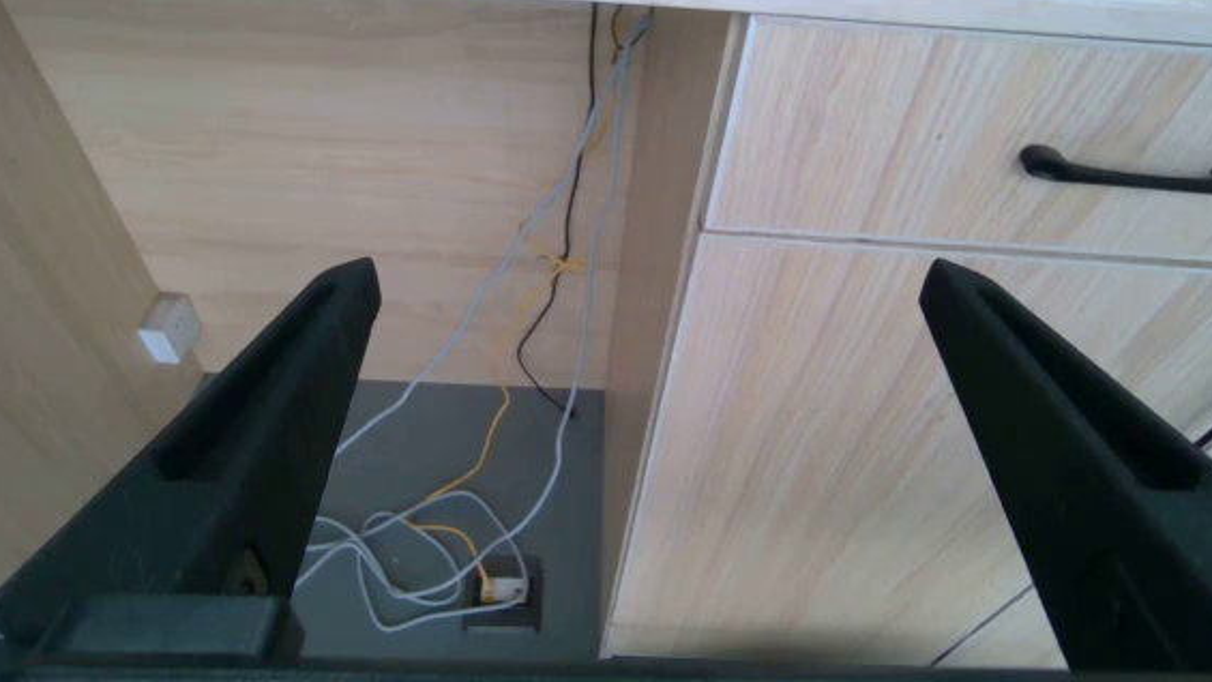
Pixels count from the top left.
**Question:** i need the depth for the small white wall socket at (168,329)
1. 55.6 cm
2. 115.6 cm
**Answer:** 2. 115.6 cm

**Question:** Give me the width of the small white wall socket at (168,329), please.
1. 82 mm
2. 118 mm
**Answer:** 1. 82 mm

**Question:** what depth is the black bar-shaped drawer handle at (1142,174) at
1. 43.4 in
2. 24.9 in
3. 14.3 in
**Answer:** 3. 14.3 in

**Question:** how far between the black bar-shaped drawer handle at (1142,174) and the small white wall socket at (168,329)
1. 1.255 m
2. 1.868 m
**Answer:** 1. 1.255 m

